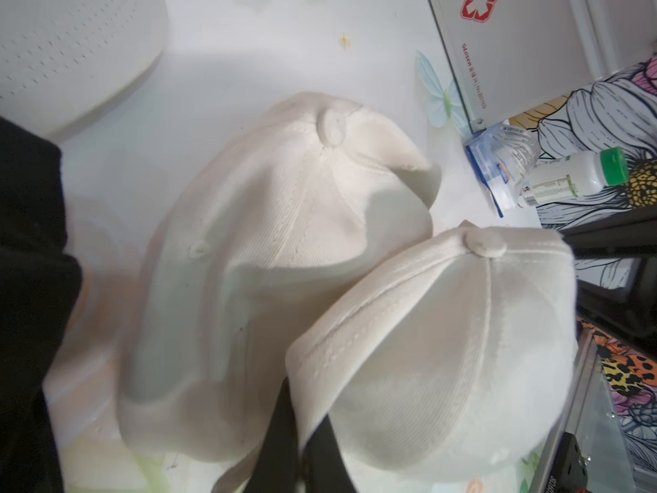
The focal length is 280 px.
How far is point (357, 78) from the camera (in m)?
0.26
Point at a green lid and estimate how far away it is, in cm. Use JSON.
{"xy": [613, 159], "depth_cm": 31.0}
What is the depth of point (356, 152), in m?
0.12
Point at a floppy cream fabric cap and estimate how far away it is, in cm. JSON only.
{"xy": [309, 201], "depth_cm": 10.4}
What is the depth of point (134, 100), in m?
0.15
